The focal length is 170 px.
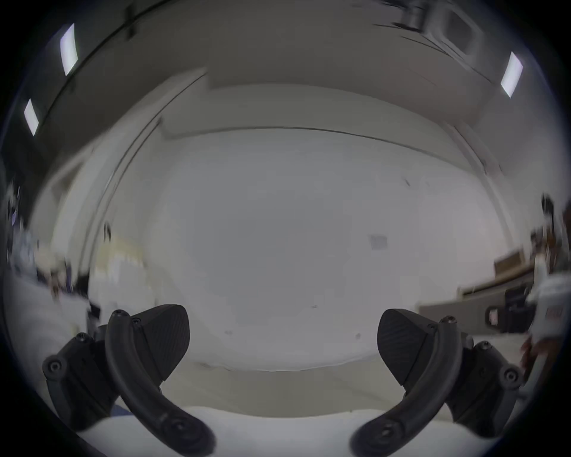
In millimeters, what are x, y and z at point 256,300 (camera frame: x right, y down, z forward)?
(-222, 530, 1178)

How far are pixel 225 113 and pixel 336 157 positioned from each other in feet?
5.57

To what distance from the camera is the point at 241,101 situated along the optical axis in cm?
185.2

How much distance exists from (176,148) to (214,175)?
3.715 feet

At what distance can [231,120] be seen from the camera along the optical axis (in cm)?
207.4

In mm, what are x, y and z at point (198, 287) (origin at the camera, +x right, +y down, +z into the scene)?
(-699, 472, 1189)

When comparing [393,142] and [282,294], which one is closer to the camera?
[282,294]

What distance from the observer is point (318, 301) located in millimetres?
1187

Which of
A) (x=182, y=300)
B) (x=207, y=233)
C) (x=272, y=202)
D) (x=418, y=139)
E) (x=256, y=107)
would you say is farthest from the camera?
(x=418, y=139)

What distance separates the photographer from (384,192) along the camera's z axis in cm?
175.7

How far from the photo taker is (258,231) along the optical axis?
144.7 centimetres

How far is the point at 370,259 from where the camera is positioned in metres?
1.36

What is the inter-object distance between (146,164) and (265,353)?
8.989 ft

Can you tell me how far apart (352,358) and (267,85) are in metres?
3.06

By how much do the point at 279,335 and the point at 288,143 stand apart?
220.6cm

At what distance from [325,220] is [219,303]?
1149 mm

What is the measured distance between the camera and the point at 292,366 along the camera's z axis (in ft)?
3.07

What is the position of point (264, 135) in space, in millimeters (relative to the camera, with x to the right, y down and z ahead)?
(-314, -1355, 2194)

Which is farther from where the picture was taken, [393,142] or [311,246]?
[393,142]

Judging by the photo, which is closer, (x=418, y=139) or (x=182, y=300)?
(x=182, y=300)

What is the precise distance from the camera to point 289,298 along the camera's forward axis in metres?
1.19

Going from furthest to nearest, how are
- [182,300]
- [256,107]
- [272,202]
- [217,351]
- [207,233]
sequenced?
1. [256,107]
2. [272,202]
3. [207,233]
4. [182,300]
5. [217,351]

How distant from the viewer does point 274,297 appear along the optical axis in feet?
3.91
